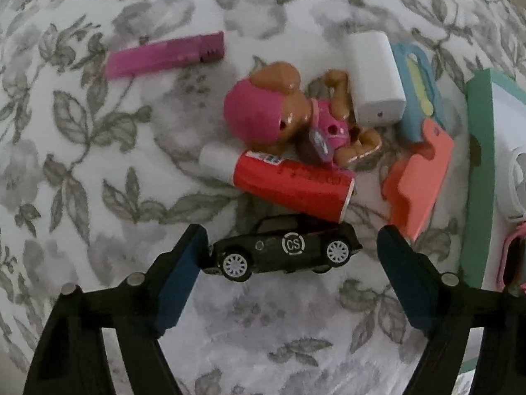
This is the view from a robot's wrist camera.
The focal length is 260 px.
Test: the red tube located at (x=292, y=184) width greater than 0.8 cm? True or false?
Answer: True
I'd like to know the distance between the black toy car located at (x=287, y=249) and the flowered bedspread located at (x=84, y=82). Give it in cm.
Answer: 17.1 cm
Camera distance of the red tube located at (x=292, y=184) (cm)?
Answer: 10.6 cm
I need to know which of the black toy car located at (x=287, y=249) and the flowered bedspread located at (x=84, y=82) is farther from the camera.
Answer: The flowered bedspread
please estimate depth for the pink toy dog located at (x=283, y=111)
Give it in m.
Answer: 0.111 m
